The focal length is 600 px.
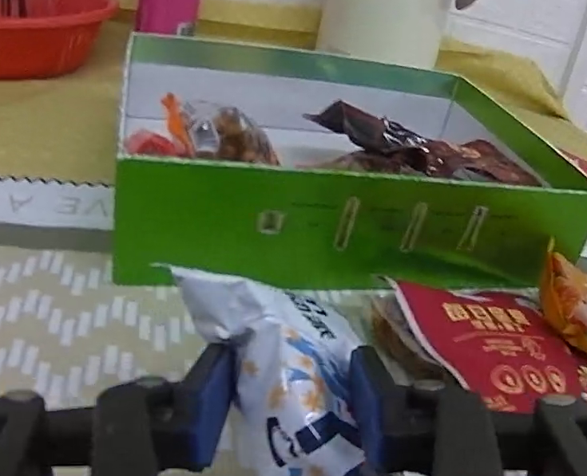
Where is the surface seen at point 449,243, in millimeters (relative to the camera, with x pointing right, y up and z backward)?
(83, -3, -313)

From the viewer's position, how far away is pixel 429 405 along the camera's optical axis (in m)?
0.10

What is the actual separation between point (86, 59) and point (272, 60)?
0.21m

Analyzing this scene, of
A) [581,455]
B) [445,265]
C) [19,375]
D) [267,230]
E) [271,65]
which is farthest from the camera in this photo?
[271,65]

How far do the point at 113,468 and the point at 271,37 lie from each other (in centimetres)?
63.7

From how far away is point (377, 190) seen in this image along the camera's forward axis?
283 millimetres

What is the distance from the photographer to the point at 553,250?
334mm

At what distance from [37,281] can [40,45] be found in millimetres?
279

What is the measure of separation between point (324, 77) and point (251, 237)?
226 millimetres

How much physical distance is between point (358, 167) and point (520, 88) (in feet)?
1.47

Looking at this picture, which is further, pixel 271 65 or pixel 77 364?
pixel 271 65

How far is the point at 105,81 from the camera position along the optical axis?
1.646 feet

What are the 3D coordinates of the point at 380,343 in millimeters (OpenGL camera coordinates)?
(42, -51, -286)

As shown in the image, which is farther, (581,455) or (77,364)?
(77,364)

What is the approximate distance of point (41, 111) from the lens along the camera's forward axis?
0.43 m

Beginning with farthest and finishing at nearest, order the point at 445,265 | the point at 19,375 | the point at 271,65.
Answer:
the point at 271,65 > the point at 445,265 > the point at 19,375

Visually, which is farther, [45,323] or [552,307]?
[552,307]

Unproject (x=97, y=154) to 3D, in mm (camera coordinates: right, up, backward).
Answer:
(-135, 57, -390)

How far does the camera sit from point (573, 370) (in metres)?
0.27

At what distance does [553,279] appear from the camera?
298 mm

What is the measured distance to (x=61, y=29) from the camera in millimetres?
456

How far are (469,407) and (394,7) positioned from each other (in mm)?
527

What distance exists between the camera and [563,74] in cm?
76.0
